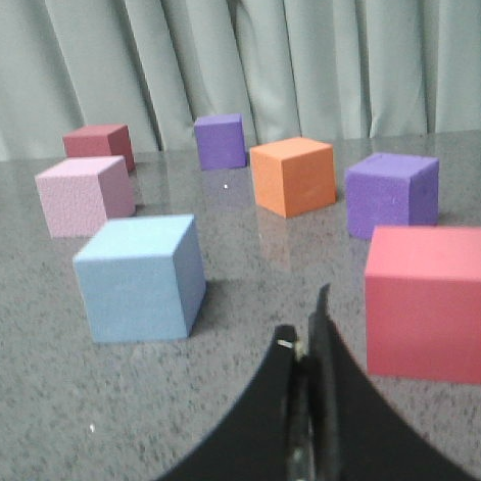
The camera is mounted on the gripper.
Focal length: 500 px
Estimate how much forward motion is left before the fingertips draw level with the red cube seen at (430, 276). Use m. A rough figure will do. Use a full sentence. Depth-wise, along the approach, the red cube seen at (430, 276) lies in front of the fingers by 0.12 m.
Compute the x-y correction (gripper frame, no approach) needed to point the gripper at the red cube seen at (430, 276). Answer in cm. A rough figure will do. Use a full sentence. It's 6 cm to the right and 4 cm down in the gripper's frame.
